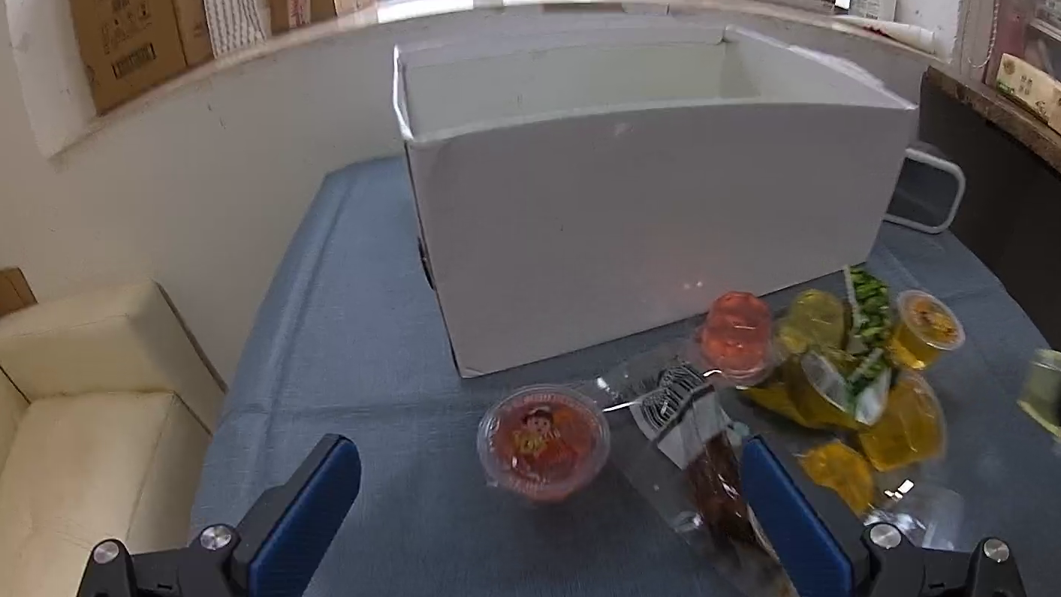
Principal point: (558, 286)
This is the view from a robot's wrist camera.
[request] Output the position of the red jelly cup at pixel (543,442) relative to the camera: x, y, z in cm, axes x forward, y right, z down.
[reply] (15.9, -0.4, 4.9)
